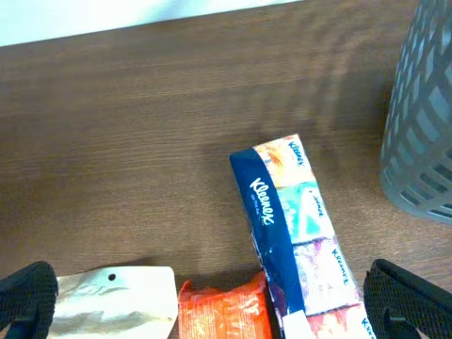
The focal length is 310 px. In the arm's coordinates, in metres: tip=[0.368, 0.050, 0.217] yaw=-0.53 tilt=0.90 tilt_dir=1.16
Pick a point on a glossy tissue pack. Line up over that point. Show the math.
Glossy tissue pack: at (315, 296)
Where the gripper would land: (250, 301)
Error right in the image ≈ 0.053 m
Error up in the image ≈ 0.003 m
Image right, in the arm's axes = (cos(yaw), sin(yaw)) = (cos(-0.53), sin(-0.53)) = (0.863, -0.506)
Image up, in the arm's axes = (-sin(yaw), cos(yaw)) = (0.506, 0.863)
Move = error right · image right + error up · image up = 0.053 · (0.863, -0.506) + 0.003 · (0.506, 0.863) = (0.047, -0.024) m
Goal = tip + move = (0.368, 0.050) + (0.047, -0.024) = (0.415, 0.026) m
Distance to move = √(0.047² + (-0.024)²) = 0.053 m
Lined up already (within 0.02 m)? 0.053 ≥ 0.02, so no
